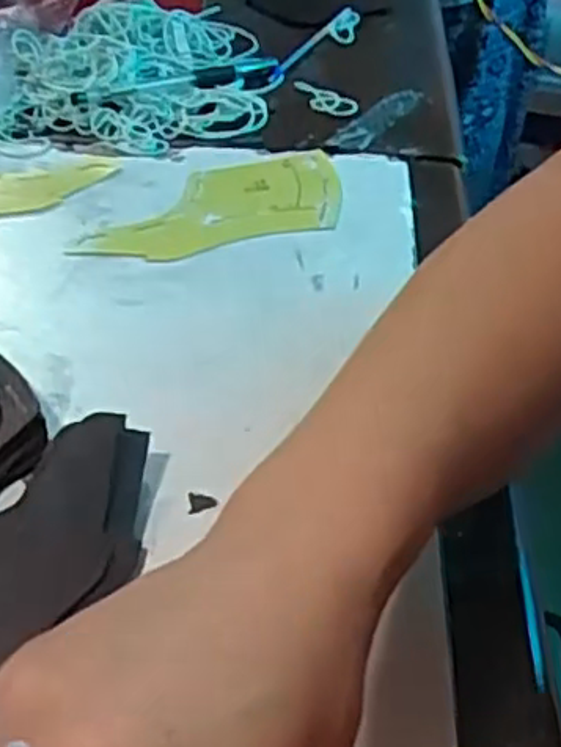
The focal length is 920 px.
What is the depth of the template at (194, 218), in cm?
47.8
